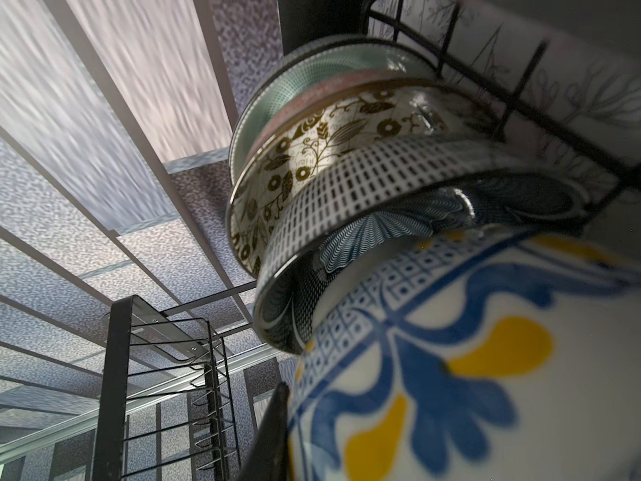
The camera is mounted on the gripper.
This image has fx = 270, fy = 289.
Input: Which is the far one, point (27, 384) or point (309, 53)?
Output: point (27, 384)
Input: Tell me which of point (297, 77) and point (31, 456) sits nearer to the lens.
Output: point (297, 77)
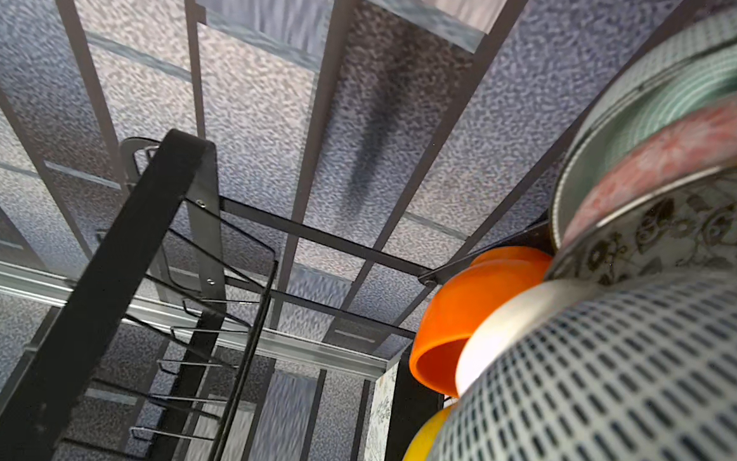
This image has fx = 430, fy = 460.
Input: Which is the far one, point (306, 330) or point (208, 186)?
Output: point (306, 330)
Input: Tell me which of point (366, 32) and point (581, 150) sits nearer to the lens.
Output: point (581, 150)
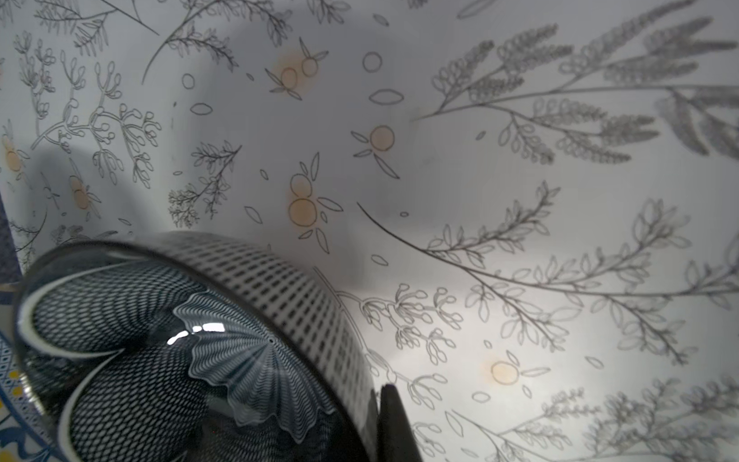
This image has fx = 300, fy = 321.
Input: Which is the far one, point (577, 278) or point (207, 62)?
Output: point (207, 62)
Input: Tell me which of point (389, 431) and point (492, 77) sits nearer to the lens.
Output: point (389, 431)
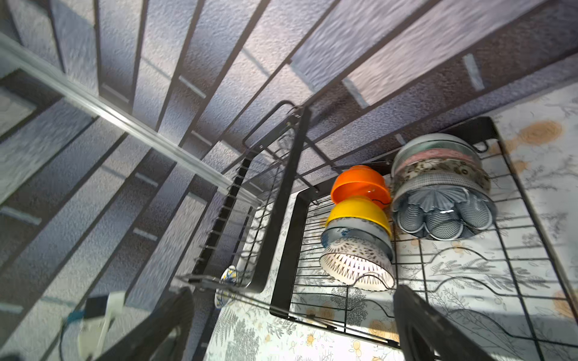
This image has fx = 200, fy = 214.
Input: Which is the far one, point (526, 324) or point (434, 285)?
Output: point (434, 285)
Input: Tell me which of point (399, 181) and point (136, 303) sits nearer to the lens.
Output: point (399, 181)
